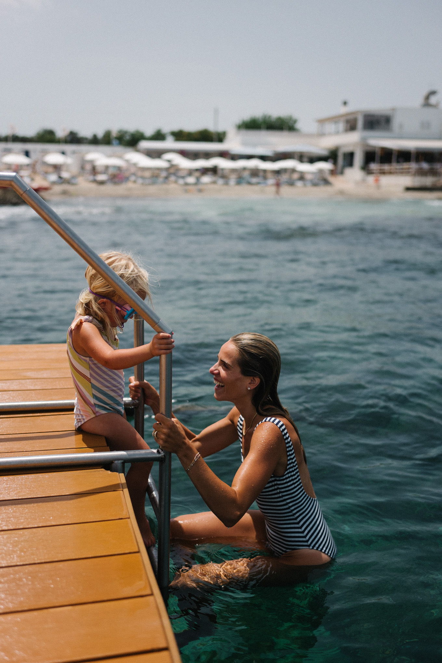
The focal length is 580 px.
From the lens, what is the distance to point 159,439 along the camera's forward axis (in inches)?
91.7

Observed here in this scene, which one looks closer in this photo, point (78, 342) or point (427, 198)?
point (78, 342)

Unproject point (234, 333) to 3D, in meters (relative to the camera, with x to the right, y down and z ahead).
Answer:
(0.21, 0.03, 8.66)

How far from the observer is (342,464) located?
4.75 meters

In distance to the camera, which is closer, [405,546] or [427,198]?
[405,546]

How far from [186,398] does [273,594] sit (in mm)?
3217

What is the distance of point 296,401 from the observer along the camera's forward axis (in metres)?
6.03

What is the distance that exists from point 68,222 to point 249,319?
19.0 meters

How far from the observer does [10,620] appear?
5.26 feet

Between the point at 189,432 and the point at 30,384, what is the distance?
1331mm

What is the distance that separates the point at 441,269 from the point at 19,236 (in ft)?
48.3

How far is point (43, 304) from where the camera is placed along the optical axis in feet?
35.1

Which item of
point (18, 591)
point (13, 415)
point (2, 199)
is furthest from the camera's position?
point (2, 199)

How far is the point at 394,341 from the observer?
8.37 m

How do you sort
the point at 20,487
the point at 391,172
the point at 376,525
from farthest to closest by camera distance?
the point at 391,172
the point at 376,525
the point at 20,487

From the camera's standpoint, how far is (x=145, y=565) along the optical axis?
187 cm

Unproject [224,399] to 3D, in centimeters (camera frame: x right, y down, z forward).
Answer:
(1, 32, 277)

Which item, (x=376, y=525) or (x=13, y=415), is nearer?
(x=13, y=415)

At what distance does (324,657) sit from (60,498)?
1.41m

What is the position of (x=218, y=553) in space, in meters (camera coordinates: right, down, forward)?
(-0.01, 1.19, 3.13)

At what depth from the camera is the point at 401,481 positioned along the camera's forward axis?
448 cm

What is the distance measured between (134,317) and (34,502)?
3.14 feet

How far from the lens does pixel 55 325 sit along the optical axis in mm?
9242
